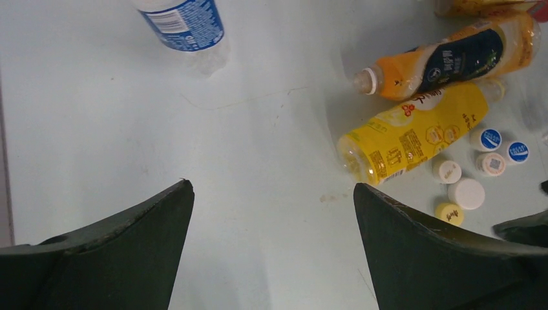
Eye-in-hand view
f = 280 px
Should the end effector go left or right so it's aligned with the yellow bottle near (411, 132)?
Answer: To bring the tool in line with the yellow bottle near (411, 132), nudge it right.
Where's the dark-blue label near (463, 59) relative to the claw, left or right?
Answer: For alignment with the dark-blue label near (463, 59), the direction of travel is right.
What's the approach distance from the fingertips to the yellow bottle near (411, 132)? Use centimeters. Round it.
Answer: Along the tool axis, the yellow bottle near (411, 132) sits beyond the tool tip by 13cm.
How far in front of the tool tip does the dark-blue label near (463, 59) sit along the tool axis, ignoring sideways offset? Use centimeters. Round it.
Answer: The axial distance from the jaws to the dark-blue label near (463, 59) is 20cm.
